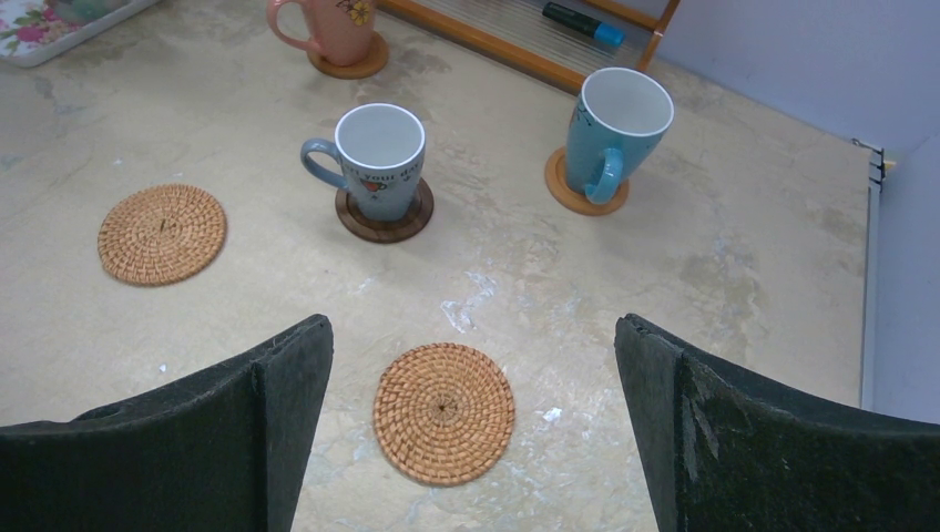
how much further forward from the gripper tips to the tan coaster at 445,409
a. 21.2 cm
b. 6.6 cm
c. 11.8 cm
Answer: b.
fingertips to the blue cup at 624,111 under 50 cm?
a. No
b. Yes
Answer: b.
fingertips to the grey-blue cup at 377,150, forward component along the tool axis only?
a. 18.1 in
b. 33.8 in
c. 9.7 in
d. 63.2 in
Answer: c.
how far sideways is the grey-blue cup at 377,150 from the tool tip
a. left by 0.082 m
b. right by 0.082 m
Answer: a.
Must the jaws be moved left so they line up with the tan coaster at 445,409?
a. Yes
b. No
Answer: a.
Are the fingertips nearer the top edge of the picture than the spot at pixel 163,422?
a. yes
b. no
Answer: a.
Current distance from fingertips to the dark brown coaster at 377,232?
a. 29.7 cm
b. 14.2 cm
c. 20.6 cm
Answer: a.
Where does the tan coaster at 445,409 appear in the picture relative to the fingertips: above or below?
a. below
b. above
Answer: a.
